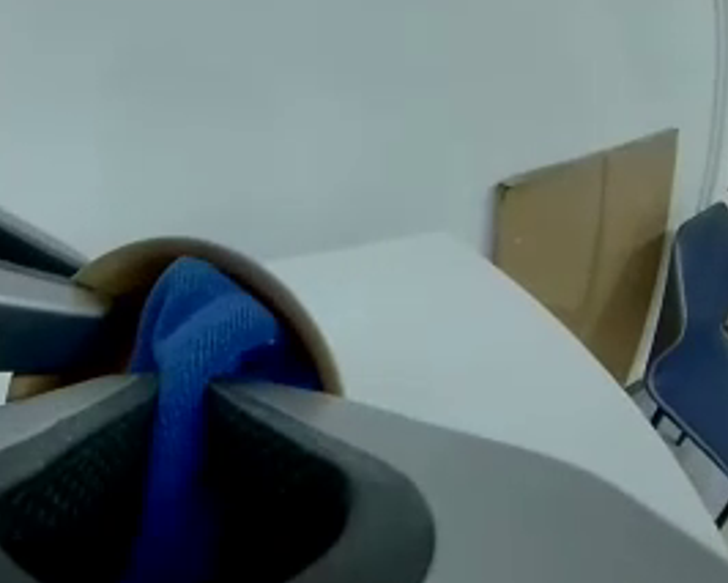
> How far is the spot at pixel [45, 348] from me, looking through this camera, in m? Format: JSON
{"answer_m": 0.104}
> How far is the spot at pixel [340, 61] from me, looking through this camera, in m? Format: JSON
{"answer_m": 0.585}
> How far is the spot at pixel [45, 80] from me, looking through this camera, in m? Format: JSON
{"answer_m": 0.411}
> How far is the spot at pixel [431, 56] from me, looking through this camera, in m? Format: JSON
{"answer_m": 0.643}
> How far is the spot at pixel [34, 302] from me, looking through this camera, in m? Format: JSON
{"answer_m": 0.098}
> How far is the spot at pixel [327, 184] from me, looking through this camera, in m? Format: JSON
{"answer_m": 0.689}
